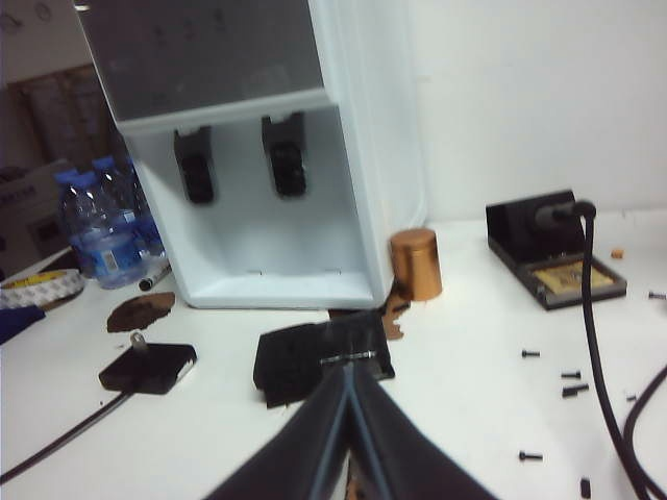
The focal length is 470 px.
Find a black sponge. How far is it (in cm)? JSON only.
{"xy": [314, 358], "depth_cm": 37.0}
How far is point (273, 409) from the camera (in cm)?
36.4
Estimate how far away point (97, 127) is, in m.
1.759
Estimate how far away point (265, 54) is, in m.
0.383
